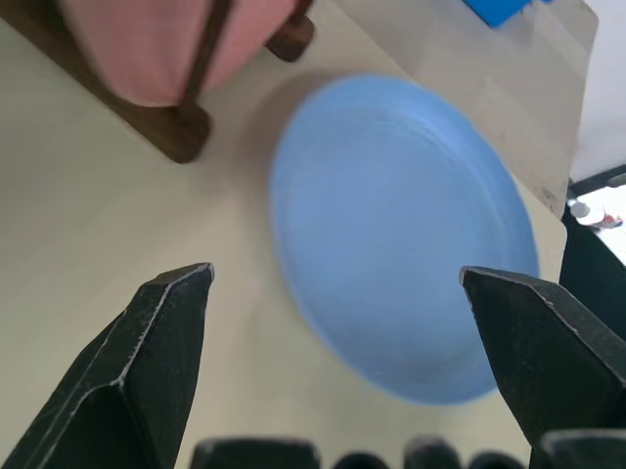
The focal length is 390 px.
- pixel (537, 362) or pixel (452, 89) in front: pixel (537, 362)
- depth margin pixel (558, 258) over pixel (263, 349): 13.4 cm
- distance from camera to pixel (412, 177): 26.3 cm
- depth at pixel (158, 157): 18.7 cm
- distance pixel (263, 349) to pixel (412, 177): 15.5 cm
